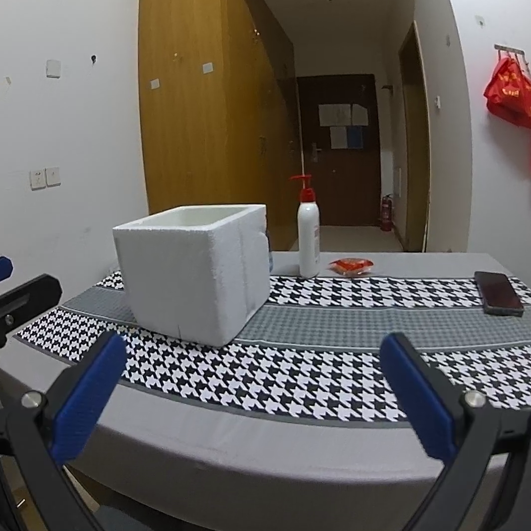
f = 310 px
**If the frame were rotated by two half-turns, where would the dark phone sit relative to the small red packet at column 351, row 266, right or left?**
right

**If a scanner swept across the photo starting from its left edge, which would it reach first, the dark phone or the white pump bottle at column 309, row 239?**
the white pump bottle

